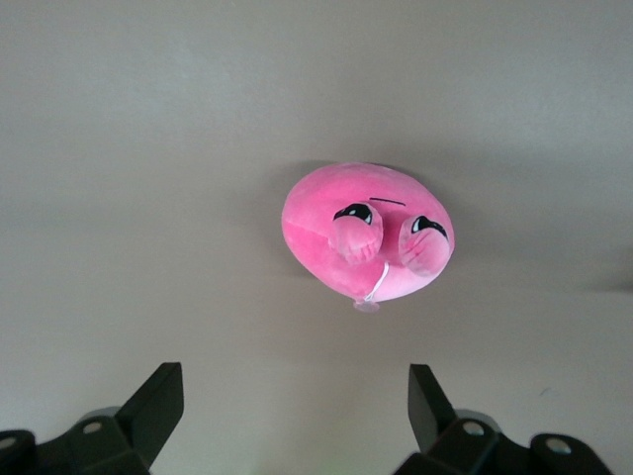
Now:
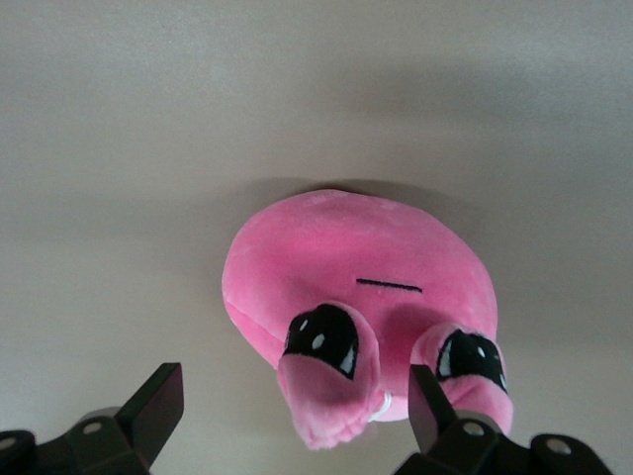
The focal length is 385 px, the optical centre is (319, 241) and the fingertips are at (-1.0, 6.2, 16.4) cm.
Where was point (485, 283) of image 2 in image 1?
[443, 212]
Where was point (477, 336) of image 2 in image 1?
[434, 222]
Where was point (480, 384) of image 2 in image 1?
[431, 231]
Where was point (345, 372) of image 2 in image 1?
[367, 222]
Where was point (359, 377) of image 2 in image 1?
[373, 226]
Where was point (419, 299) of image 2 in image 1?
[404, 208]
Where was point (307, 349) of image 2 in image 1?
[347, 214]
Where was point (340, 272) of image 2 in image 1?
[360, 194]
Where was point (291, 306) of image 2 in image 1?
[332, 215]
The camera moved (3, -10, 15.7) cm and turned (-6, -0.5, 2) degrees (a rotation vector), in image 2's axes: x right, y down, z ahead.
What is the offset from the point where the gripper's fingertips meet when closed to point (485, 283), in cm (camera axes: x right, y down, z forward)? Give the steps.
In image 1: (443, 212)
Lens distortion: small
With the camera's turn undone = (443, 212) rotated by (6, 0.5, -2) degrees = (447, 166)
Shift in y = 166 − 283 = -117 px
Pixels from centre = 166 − 241 = -75 px
Depth = (focal length × move down − pixels from centre × move ahead) ÷ shift = (385 × (-10) − (-75) × 15.7) ÷ (-117) = (-3850 − (-1177.5)) ÷ (-117) = -2672.5 ÷ (-117) = 22.8 cm
Right of the camera = (x − centre x) × depth ÷ focal length = (485 − 319) × 22.8 ÷ 385 = 9.8 cm
Down from the camera = (y − centre y) × depth ÷ focal length = (283 − 241) × 22.8 ÷ 385 = 2.5 cm
From the fingertips = (right, down, depth) − fingertips = (9.8, 2.5, 22.8) − (-1.0, 6.2, 16.4) = (10.8, -3.7, 6.4) cm
Would closing now pinch that exact spot? no
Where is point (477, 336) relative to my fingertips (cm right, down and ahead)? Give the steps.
In image 1: (434, 222)
Lens distortion: small
With the camera's turn undone = (434, 222) rotated by (6, 0.5, -2) degrees = (438, 177)
Shift in y = 177 − 336 = -159 px
Pixels from centre = 177 − 241 = -64 px
Depth = (focal length × move down − pixels from centre × move ahead) ÷ shift = (385 × (-10) − (-64) × 15.7) ÷ (-159) = (-3850 − (-1004.8)) ÷ (-159) = -2845.2 ÷ (-159) = 17.9 cm
Right of the camera = (x − centre x) × depth ÷ focal length = (477 − 319) × 17.9 ÷ 385 = 7.3 cm
Down from the camera = (y − centre y) × depth ÷ focal length = (336 − 241) × 17.9 ÷ 385 = 4.4 cm
From the fingertips = (right, down, depth) − fingertips = (7.3, 4.4, 17.9) − (-1.0, 6.2, 16.4) = (8.3, -1.8, 1.5) cm
Would closing now pinch that exact spot? no
